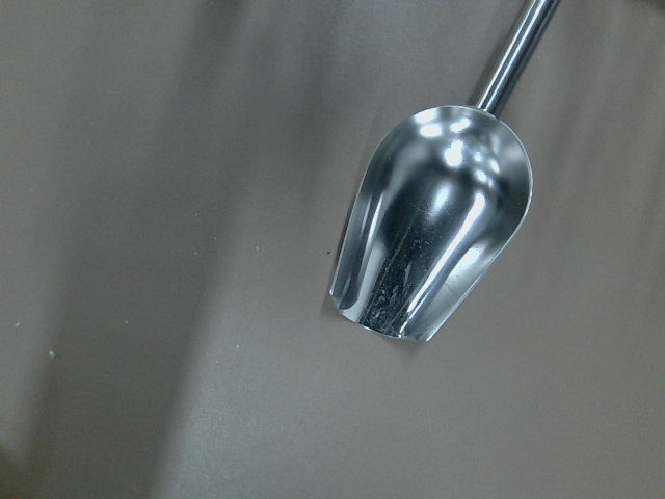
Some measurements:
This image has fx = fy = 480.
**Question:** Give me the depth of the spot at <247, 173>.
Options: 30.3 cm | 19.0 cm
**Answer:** 30.3 cm

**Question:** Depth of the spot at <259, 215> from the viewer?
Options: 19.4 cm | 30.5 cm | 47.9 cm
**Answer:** 30.5 cm

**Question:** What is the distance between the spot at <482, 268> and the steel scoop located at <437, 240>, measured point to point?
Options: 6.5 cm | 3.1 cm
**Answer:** 3.1 cm

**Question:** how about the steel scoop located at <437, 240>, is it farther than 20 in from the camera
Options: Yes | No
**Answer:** No

